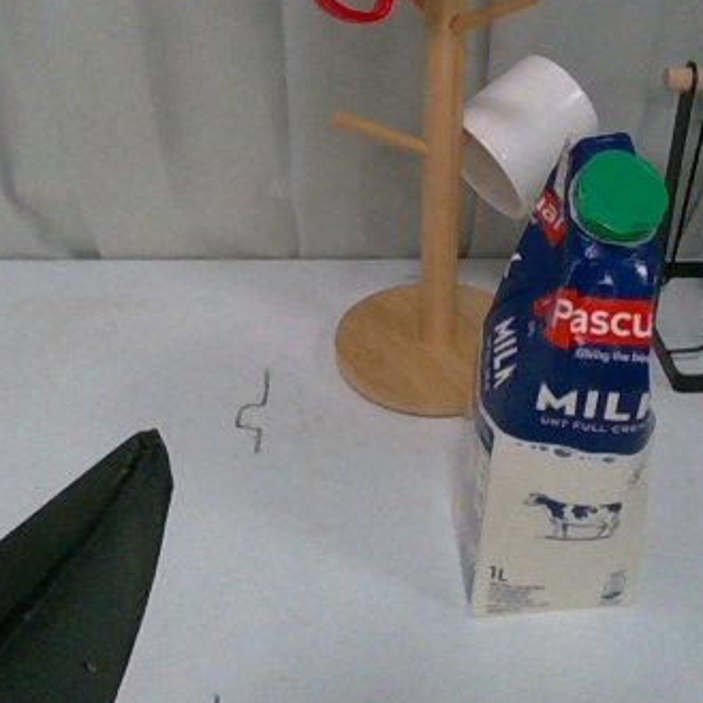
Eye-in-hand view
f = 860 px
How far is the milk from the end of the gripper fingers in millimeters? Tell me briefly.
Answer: Around 186 mm, I'd say.
